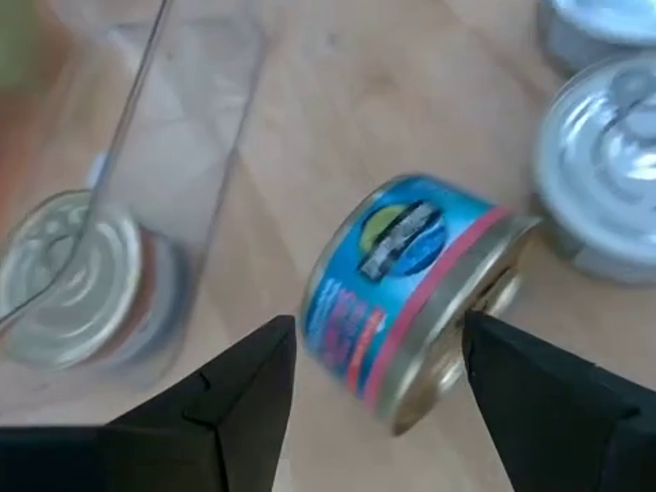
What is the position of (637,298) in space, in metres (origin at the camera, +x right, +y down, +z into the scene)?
(0.122, 0.021, 0.171)

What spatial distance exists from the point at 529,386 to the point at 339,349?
5.9 cm

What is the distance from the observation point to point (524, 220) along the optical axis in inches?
5.05

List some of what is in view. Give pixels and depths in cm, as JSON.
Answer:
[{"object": "can", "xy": [409, 301], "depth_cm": 11.6}]

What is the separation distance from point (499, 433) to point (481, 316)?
1.00 inches

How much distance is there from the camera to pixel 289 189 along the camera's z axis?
23.3 centimetres

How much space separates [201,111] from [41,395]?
0.184 meters

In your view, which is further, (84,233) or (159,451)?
(84,233)

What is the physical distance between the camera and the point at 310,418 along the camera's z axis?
19.7 centimetres

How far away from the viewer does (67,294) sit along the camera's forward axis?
19.7 centimetres

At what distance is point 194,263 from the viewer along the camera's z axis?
9.37 inches

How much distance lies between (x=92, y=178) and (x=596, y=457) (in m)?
0.296

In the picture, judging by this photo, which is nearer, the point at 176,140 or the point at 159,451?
the point at 159,451

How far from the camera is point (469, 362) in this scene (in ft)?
0.335

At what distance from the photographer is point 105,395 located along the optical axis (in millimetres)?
232

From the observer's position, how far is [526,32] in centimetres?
21.6

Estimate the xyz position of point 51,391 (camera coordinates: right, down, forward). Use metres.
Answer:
(-0.152, 0.080, 0.243)

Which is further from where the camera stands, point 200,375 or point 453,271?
point 453,271
